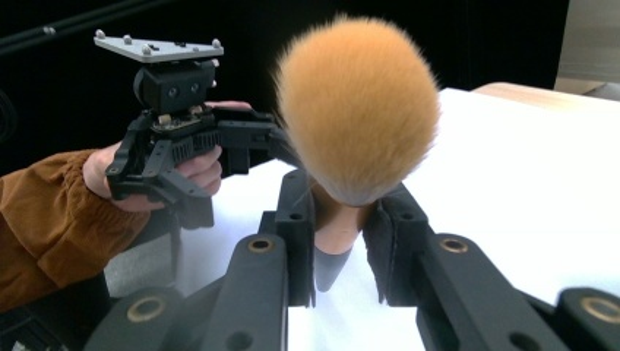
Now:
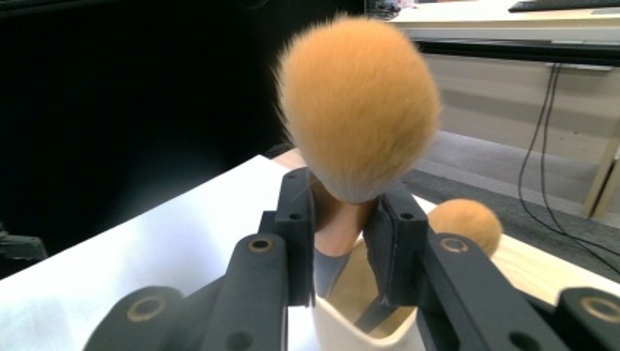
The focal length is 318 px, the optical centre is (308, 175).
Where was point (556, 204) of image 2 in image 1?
out of view
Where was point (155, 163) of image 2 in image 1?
hidden
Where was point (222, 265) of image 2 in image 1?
[427, 179]
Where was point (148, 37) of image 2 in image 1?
out of view
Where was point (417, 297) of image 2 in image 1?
on the gripper
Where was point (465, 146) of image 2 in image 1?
out of view
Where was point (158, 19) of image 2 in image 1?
out of view
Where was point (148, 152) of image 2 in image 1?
hidden
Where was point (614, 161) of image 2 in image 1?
out of view
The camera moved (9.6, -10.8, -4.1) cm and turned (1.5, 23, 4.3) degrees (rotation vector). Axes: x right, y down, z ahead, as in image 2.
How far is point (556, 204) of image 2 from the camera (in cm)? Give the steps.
In image 1: out of view, so can't triangulate
Estimated depth ≈ 131.6 cm
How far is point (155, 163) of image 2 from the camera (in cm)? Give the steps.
In image 1: hidden, so can't triangulate
Estimated depth ≈ 97.3 cm
